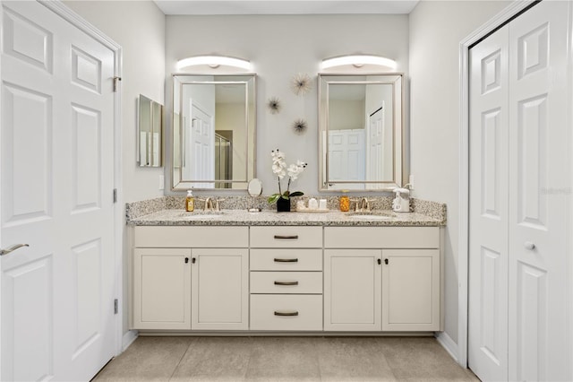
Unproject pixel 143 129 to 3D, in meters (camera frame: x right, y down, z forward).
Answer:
(-1.02, -0.44, 2.69)

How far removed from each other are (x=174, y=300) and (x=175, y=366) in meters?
0.43

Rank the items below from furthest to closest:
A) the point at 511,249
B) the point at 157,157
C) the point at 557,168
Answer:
the point at 157,157 → the point at 511,249 → the point at 557,168

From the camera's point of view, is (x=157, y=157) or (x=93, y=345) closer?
(x=93, y=345)

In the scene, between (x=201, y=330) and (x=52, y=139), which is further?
(x=201, y=330)

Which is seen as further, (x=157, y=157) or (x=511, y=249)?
(x=157, y=157)

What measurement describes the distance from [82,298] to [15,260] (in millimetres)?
551

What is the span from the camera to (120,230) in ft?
7.82

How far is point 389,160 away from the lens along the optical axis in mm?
3123

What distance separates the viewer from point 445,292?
8.25ft

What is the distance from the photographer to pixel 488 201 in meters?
2.01

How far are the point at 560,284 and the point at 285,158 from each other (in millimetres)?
2086

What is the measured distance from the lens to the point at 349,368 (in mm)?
2230

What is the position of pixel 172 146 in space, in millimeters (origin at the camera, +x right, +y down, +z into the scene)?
(-944, -367, 3121)

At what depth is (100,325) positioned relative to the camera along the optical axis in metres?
2.17

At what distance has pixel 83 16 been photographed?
197 centimetres

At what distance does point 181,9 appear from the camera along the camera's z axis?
120 inches

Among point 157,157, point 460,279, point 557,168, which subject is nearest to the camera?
point 557,168

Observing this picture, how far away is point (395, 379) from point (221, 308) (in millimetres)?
1157

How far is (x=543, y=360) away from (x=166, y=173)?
108 inches

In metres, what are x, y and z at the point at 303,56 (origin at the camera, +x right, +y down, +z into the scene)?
(0.15, -1.12, 3.13)

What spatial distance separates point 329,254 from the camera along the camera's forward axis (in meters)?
2.52

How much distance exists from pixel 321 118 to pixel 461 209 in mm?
1352
